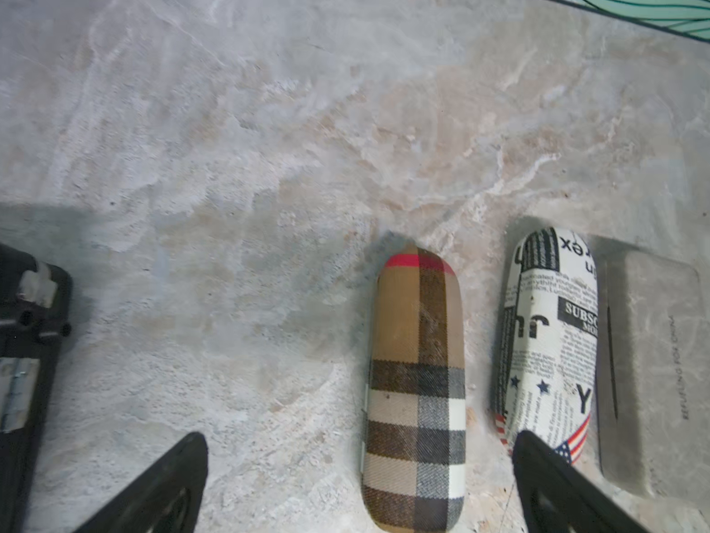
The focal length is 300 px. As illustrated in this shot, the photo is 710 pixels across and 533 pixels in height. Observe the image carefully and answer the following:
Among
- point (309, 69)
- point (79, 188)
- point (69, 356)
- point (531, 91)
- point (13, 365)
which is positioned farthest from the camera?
point (531, 91)

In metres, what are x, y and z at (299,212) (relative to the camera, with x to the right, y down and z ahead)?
(-0.044, -0.040, 0.244)

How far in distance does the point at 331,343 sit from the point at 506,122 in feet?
0.838

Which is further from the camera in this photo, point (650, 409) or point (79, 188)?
point (79, 188)

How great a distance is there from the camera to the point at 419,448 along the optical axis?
177mm

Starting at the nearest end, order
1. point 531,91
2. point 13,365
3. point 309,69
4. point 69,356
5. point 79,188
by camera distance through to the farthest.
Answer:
point 13,365 → point 69,356 → point 79,188 → point 309,69 → point 531,91

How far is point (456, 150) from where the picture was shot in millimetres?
278

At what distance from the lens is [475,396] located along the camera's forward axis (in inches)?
8.79

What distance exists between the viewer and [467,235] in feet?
0.843

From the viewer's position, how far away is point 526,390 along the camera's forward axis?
0.194 meters

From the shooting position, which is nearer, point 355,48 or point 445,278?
point 445,278

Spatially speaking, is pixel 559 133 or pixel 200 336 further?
pixel 559 133

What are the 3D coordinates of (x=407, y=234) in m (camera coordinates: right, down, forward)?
(0.044, -0.024, 0.251)

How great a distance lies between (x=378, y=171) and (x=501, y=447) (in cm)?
22.0

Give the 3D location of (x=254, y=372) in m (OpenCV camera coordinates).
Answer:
(-0.069, 0.068, 0.210)

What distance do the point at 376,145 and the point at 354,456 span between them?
0.230 m

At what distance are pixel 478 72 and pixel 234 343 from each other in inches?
12.81

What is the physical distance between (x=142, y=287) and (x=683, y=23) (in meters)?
0.642

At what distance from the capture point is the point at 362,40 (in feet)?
0.981

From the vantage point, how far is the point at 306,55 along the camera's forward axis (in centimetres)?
28.6

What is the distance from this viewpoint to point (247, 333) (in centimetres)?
21.6

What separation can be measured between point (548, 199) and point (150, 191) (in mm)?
335

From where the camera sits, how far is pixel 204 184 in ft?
0.792
